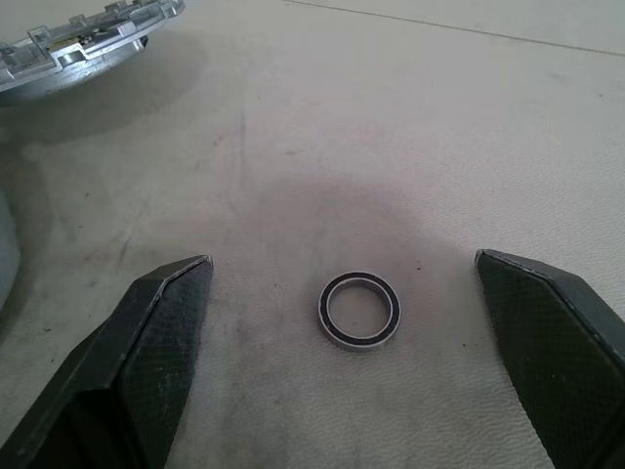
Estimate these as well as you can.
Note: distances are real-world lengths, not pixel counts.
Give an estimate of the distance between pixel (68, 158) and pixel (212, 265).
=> 2.8 in.
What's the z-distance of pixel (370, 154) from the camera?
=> 5.1 in.
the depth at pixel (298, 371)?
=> 3.5 in.
